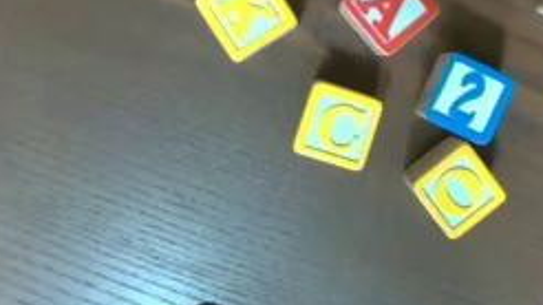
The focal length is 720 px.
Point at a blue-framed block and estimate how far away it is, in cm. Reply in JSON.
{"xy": [455, 122], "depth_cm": 29.4}
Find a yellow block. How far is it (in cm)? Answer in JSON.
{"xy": [246, 12], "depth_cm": 28.3}
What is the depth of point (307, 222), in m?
0.32
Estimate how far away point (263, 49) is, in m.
0.31
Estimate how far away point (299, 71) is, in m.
0.32
